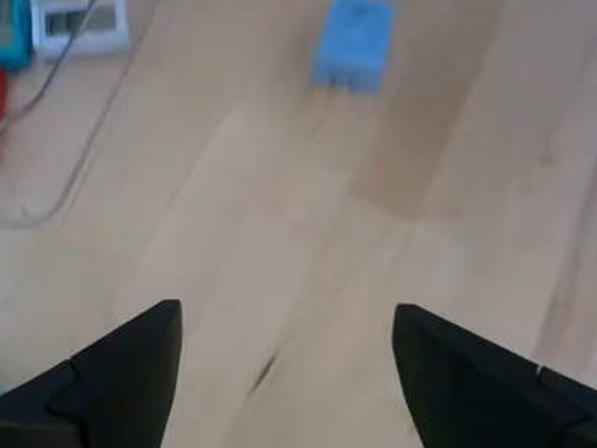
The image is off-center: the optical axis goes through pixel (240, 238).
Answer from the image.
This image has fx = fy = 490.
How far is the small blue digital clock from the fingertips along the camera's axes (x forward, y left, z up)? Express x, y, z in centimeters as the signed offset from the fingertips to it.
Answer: (21.4, 17.0, 15.0)
